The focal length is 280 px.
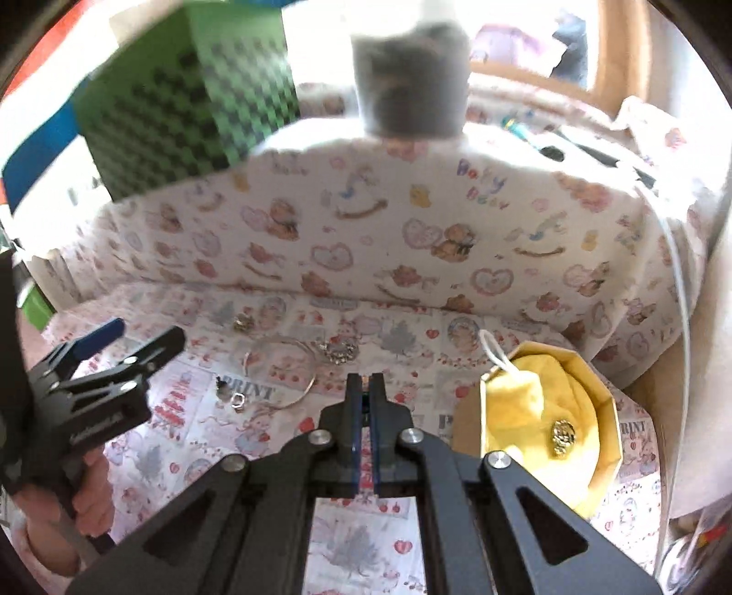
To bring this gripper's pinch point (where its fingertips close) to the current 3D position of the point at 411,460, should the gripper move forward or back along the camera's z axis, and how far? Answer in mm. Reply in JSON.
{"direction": "back", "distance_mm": 57}

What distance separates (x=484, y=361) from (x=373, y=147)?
6.75 inches

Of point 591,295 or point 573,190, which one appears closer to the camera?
point 573,190

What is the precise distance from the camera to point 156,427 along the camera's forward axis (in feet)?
0.574

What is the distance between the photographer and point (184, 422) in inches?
7.14

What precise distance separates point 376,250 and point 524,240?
110mm

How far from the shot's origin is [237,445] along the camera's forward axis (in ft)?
0.560

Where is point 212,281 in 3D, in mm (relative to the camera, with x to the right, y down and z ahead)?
(-170, -30, 281)

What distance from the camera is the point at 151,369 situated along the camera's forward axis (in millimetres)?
119

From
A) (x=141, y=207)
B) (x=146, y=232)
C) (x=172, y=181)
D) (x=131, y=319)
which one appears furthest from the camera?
(x=131, y=319)

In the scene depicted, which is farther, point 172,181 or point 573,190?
point 172,181

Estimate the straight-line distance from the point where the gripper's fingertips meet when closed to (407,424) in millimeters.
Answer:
44

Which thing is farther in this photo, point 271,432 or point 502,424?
point 271,432

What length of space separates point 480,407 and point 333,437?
85 mm

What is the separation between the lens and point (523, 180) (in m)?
0.136

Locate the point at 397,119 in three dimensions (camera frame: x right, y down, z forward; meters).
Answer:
(0.021, -0.119, 0.147)

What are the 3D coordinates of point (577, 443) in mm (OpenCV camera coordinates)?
(140, 89, 128)

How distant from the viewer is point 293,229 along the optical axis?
208mm

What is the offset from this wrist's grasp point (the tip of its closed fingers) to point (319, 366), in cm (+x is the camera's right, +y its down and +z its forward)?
(-3.6, 0.9, 8.4)

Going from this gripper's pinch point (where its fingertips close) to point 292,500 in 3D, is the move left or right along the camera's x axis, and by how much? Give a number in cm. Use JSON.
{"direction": "left", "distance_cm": 1.8}

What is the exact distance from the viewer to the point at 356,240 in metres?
0.206

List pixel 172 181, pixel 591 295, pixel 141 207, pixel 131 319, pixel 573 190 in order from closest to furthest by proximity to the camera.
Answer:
pixel 573 190
pixel 172 181
pixel 591 295
pixel 141 207
pixel 131 319

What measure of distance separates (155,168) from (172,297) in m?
0.172

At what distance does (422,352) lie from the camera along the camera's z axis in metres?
0.215

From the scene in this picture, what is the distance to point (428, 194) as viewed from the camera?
0.162m

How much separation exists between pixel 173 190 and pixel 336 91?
0.572 feet

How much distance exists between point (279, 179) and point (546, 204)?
179 mm
